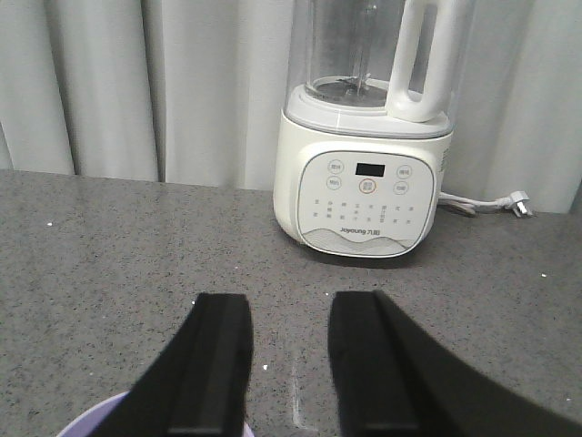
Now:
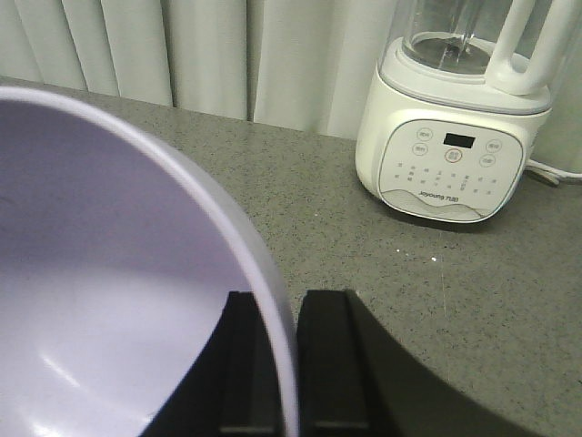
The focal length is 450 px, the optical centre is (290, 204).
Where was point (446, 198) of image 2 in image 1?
[367, 232]
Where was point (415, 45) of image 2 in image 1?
[316, 86]
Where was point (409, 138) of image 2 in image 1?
[322, 172]
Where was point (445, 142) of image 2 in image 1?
[357, 173]
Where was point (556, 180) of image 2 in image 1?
[472, 210]
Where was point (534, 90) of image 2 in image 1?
[432, 116]
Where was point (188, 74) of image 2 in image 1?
[90, 138]
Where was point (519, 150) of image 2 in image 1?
[430, 174]
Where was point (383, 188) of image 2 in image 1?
[303, 230]
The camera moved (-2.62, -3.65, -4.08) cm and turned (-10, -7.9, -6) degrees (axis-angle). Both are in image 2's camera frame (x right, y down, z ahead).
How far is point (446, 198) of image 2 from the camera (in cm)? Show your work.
Same point in image 1: (367, 232)
Lens distortion: small
Corrected for the turn = (367, 232) rotated by (10, 7.9, 6) degrees = (434, 164)
Parallax in y = 164 - 198 = -34 px
Pixels from centre = 164 - 204 = -40 px
Depth = (focal length * move down - pixels from centre * move ahead) / parallax = (450 * (-3.65) - (-40) * (-4.08)) / (-34) = (-1642.5 - 163.2) / (-34) = -1805.7 / (-34) = 53.1 cm
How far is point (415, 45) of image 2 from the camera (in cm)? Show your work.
Same point in image 1: (316, 86)
Lens distortion: small
Corrected for the turn = (316, 86) rotated by (10, 7.9, 6) degrees = (401, 1)
Parallax in y = 1 - 45 = -44 px
Pixels from centre = 1 - 204 = -203 px
Depth = (focal length * move down - pixels from centre * move ahead) / parallax = (450 * (-3.65) - (-203) * (-4.08)) / (-44) = (-1642.5 - 828.24) / (-44) = -2470.74 / (-44) = 56.2 cm
